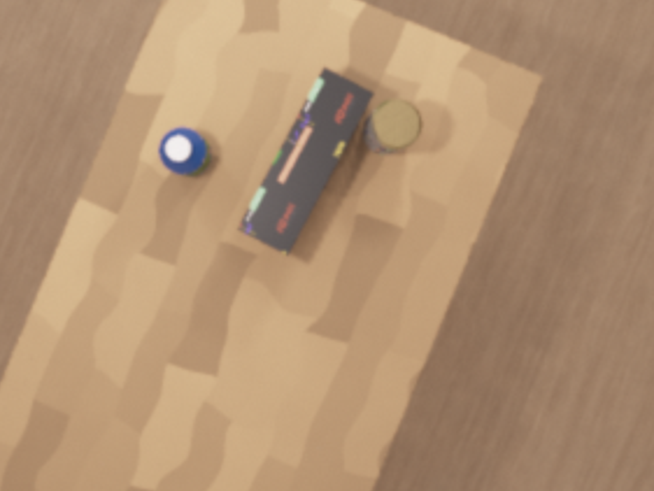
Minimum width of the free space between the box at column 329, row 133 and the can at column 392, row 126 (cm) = 1.0
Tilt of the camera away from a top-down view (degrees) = 4
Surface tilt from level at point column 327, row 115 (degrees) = 0
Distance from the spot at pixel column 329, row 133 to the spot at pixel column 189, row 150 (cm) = 18.3
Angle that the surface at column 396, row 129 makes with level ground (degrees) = 0
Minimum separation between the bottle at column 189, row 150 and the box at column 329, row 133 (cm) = 8.2
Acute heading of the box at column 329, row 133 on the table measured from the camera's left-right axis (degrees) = 62
